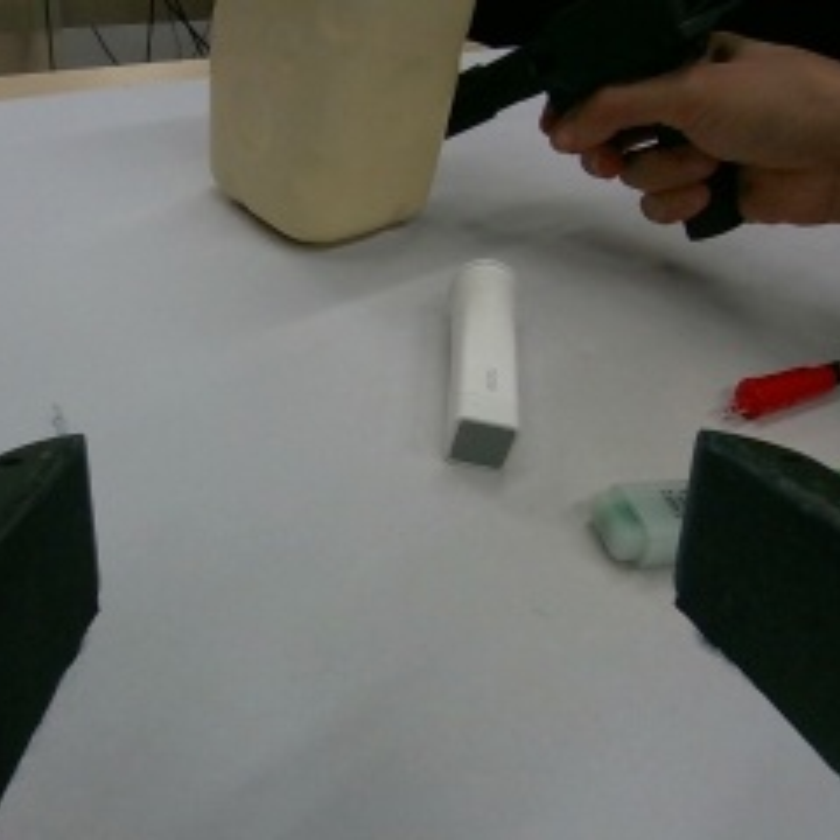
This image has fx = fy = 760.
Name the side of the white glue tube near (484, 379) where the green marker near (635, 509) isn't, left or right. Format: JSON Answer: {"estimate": "left"}
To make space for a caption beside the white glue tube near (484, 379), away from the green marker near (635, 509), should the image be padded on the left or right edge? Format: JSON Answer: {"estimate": "left"}
